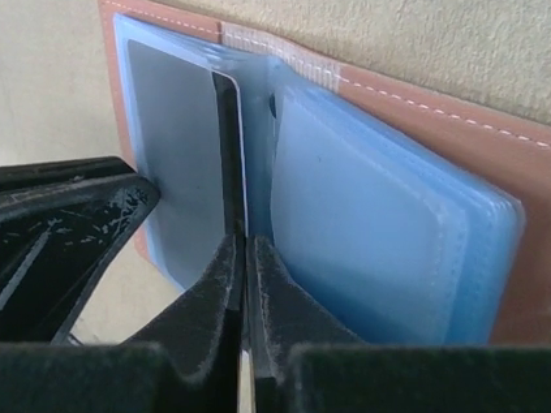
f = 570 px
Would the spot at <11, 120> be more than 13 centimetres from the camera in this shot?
yep
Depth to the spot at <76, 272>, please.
I'd say 17.1 centimetres.
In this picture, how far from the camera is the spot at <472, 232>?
Approximately 9.6 centimetres.
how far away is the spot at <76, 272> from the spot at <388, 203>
approx 10.5 centimetres
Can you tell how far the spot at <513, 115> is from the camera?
The camera is 9.7 centimetres from the spot at <513, 115>.
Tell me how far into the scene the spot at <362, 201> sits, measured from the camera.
The spot at <362, 201> sits about 11.4 centimetres away.
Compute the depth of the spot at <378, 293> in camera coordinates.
Roughly 11.8 centimetres from the viewpoint.
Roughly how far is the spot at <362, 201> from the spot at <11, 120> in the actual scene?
approx 25.9 centimetres
